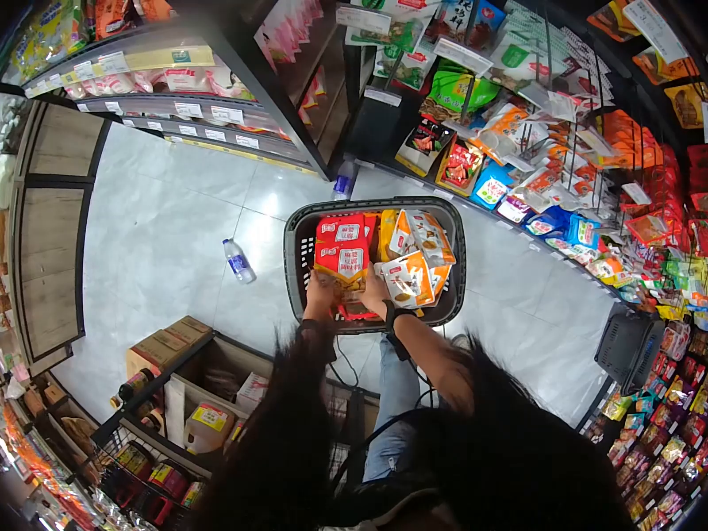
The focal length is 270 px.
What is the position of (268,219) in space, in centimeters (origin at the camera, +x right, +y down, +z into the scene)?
(-38.5, -20.9, 117.4)

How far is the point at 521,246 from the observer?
1.140 metres

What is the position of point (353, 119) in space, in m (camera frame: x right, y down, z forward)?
(-0.002, -0.602, 1.009)

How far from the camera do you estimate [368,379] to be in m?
1.261

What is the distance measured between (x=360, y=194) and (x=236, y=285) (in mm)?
718

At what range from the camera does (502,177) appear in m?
0.882

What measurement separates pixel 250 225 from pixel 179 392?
786 mm

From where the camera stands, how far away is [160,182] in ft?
3.742

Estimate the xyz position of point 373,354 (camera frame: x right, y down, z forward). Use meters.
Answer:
(0.099, 0.440, 1.305)

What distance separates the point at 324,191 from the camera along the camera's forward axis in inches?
48.93

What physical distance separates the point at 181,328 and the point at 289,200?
806 millimetres

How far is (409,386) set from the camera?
688 millimetres

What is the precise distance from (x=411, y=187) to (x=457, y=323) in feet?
2.146

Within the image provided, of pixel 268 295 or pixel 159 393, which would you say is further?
pixel 268 295

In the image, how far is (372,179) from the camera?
1.133 meters

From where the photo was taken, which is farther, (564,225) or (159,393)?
(564,225)

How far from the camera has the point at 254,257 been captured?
118.5 centimetres

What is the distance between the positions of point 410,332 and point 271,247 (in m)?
0.911

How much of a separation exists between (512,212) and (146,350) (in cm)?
159.3

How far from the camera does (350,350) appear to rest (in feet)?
4.428
